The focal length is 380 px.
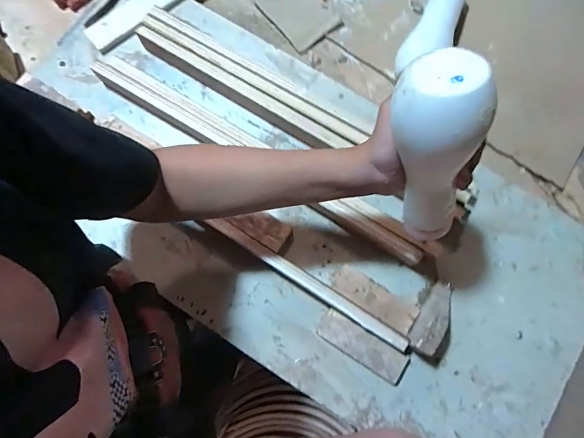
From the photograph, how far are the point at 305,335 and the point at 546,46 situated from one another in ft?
1.650

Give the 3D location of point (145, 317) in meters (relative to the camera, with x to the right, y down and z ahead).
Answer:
(-0.143, 0.097, 0.381)

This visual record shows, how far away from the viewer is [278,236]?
456mm

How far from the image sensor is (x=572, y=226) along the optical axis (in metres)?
0.468

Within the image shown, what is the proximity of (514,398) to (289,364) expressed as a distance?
0.255 metres

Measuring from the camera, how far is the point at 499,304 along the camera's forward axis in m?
0.447

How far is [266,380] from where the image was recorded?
1.842ft

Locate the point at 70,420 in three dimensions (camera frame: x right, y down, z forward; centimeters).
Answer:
(-12.4, 11.2, 21.7)

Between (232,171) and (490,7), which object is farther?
(490,7)

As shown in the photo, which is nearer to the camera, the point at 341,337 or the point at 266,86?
the point at 341,337

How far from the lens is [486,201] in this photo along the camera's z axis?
47.8 centimetres

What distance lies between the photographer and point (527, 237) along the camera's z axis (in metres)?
0.467

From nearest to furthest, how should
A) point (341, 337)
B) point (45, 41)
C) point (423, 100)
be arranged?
point (423, 100) < point (341, 337) < point (45, 41)

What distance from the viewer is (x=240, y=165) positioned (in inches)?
13.17

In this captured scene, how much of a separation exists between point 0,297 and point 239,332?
277 mm

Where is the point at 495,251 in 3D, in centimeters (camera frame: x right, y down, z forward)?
(24.8, 4.0, 46.4)

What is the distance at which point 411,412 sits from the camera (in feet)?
1.393

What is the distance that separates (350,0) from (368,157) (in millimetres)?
366

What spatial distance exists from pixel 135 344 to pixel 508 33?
0.609 metres

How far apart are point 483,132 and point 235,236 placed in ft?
0.914

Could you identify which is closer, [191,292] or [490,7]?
[191,292]

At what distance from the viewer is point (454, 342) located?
437 mm

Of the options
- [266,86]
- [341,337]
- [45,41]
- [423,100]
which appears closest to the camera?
[423,100]
